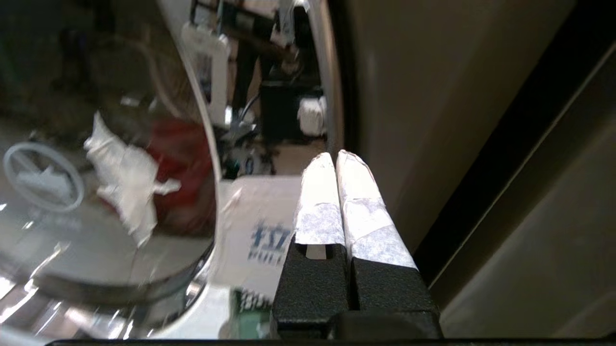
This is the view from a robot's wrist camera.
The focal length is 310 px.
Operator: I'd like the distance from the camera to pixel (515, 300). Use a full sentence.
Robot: The image puts pixel (515, 300) at a depth of 16.4 cm.
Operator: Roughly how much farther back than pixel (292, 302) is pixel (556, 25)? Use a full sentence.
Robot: Along the viewing axis, pixel (556, 25) lies beyond pixel (292, 302) by 4.9 cm.
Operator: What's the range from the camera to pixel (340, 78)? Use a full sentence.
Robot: Pixel (340, 78) sits 13.8 cm from the camera.
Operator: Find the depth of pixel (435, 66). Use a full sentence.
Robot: From where the picture was taken, pixel (435, 66) is about 12.4 cm away.
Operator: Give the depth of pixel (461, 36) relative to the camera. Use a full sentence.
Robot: The z-distance from the camera to pixel (461, 36) is 11.6 cm.
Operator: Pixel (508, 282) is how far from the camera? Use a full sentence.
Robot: The distance from the camera to pixel (508, 282) is 16.3 cm.
